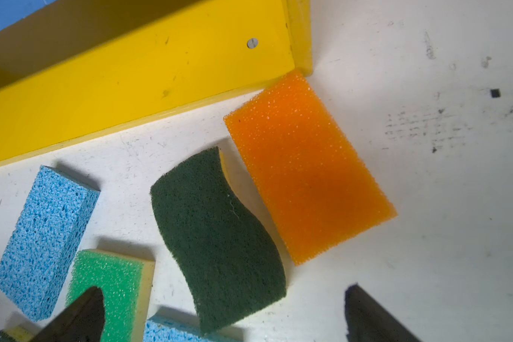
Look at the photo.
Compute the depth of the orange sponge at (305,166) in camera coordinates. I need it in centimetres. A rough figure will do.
17 cm.

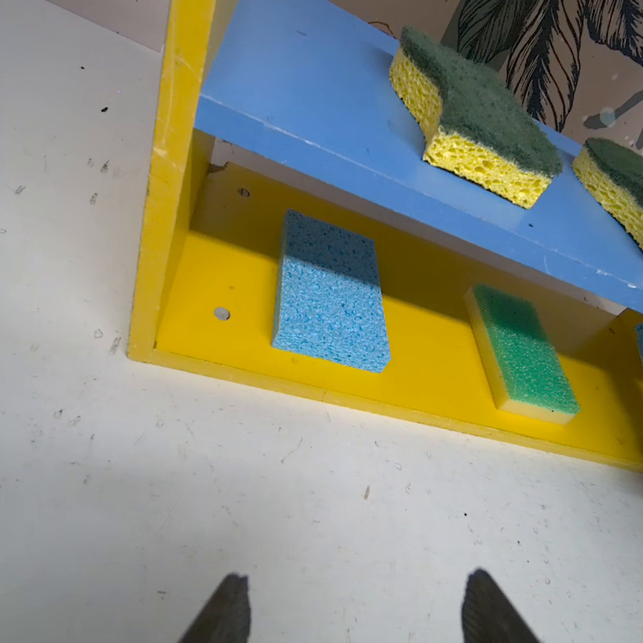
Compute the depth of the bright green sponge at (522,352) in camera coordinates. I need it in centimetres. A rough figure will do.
35 cm.

